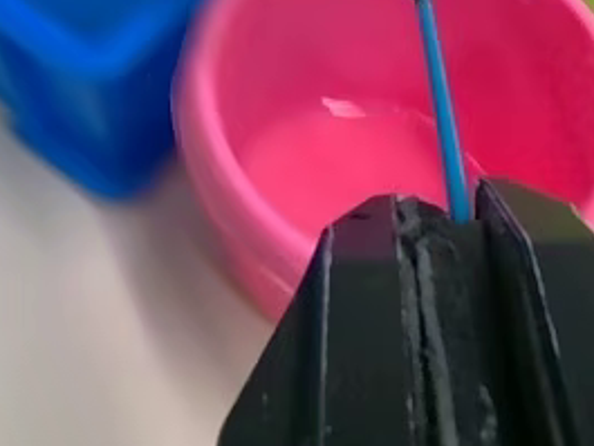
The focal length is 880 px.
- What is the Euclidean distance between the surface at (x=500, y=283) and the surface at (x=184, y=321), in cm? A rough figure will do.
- 20 centimetres
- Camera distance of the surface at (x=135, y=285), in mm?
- 266 millimetres
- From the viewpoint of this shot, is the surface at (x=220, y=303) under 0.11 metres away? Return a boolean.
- false
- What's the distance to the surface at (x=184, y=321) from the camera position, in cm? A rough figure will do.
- 26 centimetres
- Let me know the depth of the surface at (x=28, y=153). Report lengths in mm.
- 278 millimetres
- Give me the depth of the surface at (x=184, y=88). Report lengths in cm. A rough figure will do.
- 22 centimetres
